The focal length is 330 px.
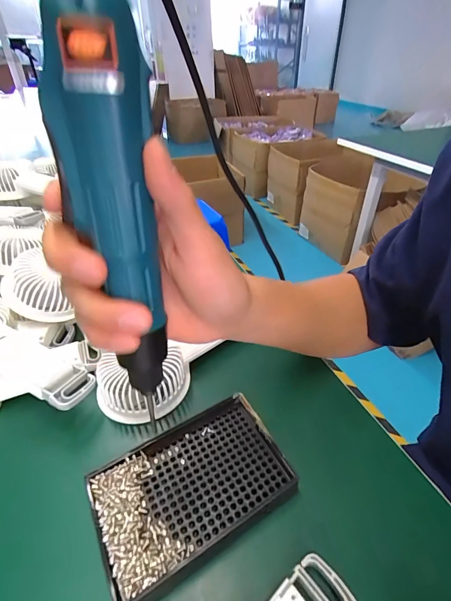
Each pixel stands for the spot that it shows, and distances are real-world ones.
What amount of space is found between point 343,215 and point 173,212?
1945mm

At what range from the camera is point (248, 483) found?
259 mm

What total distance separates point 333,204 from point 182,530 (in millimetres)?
1950

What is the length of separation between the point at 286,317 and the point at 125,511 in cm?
18.3

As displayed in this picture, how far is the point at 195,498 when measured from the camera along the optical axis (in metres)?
0.25

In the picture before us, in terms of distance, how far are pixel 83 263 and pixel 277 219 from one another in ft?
7.16

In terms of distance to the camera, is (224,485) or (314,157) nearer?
(224,485)

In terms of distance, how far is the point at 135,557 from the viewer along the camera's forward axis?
0.22m

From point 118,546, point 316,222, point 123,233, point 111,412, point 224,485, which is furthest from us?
point 316,222

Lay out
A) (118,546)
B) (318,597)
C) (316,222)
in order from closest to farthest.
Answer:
1. (318,597)
2. (118,546)
3. (316,222)

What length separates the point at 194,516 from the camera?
9.59 inches

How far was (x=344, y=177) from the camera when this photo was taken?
192.2 cm

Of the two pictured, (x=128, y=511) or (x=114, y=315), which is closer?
(x=114, y=315)

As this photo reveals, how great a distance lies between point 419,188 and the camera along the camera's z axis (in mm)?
1520

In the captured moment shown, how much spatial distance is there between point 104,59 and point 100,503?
270 mm

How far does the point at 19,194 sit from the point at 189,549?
517 millimetres

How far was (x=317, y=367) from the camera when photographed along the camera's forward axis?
348 mm

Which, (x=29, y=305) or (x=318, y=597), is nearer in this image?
(x=318, y=597)

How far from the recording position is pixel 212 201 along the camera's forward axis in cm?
162.8

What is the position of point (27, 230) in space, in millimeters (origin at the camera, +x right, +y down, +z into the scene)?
(-259, -94, 443)

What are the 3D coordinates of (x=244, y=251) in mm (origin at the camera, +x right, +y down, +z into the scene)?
(119, -305, 1965)

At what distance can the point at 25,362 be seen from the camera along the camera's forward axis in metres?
0.34

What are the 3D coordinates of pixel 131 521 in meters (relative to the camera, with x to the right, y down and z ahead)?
(-0.064, 0.152, 0.240)
